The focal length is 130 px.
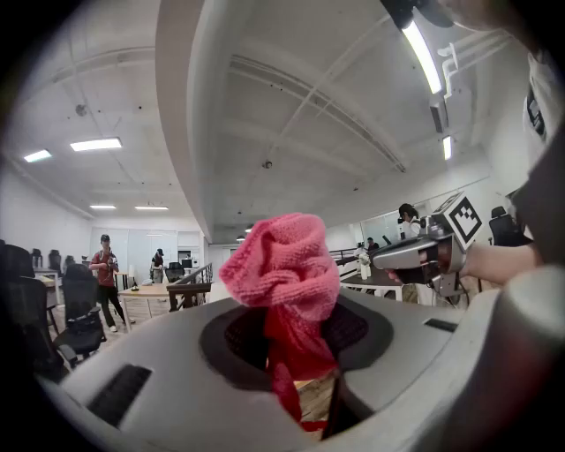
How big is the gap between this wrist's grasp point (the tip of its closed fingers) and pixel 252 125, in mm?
2840

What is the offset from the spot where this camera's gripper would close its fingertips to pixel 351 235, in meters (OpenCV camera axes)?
(2.943, 0.612, 6.080)

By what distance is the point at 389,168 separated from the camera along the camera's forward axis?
388.7cm

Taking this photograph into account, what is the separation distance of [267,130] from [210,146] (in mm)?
1264

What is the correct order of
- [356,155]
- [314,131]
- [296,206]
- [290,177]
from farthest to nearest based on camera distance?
[296,206] → [290,177] → [356,155] → [314,131]

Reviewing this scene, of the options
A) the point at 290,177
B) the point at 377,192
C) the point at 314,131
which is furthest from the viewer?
the point at 377,192

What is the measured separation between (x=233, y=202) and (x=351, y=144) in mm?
4441

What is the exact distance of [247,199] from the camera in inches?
191.45

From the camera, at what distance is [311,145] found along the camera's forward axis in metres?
2.83

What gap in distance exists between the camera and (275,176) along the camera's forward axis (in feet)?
12.61

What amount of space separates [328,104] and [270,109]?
967mm

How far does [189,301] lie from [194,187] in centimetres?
137.9

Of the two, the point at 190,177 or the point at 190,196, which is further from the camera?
the point at 190,196

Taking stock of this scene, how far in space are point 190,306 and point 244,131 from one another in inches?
111.87

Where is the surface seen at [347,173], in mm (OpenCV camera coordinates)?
(1846, -1603, 4088)

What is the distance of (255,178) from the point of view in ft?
12.55

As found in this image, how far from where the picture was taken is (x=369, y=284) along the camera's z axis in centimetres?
127.1

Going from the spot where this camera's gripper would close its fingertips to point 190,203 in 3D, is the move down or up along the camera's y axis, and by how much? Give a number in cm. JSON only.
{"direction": "up", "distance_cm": 36.2}

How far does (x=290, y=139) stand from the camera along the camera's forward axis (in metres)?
2.59

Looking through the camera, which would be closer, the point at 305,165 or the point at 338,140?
the point at 338,140

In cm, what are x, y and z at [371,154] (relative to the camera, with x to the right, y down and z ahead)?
(225.8, -190.1, 322.4)

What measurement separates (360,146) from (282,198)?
3.24m

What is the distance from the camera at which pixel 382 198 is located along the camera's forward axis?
4502mm

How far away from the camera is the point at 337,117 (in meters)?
1.91

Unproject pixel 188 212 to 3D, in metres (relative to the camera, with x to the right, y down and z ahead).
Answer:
(-3.951, -0.363, 4.356)

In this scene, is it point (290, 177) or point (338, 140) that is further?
point (290, 177)

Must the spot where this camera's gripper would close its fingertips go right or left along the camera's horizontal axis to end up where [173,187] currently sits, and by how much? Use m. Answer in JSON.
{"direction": "left", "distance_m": 3.983}
